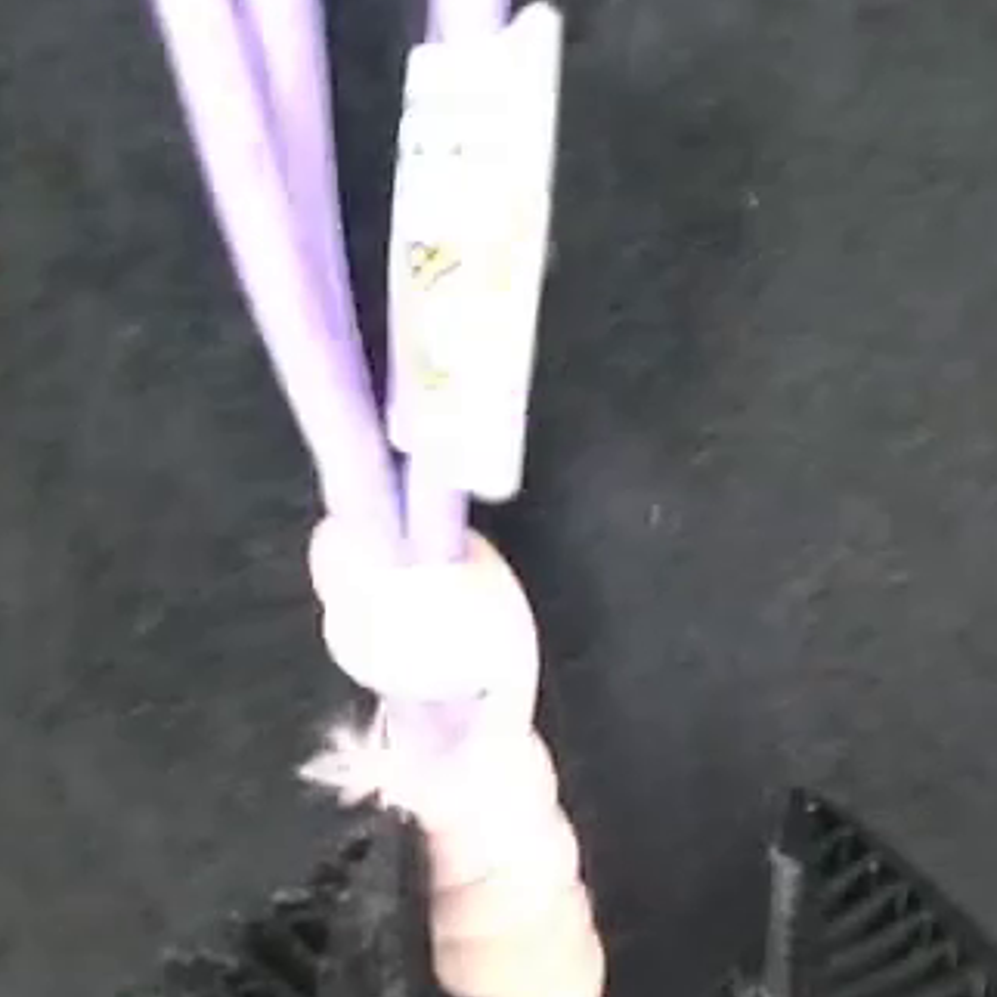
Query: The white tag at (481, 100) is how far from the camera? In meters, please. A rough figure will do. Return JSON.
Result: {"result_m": 0.10}
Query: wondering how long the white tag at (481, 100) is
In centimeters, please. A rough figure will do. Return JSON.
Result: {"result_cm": 3}
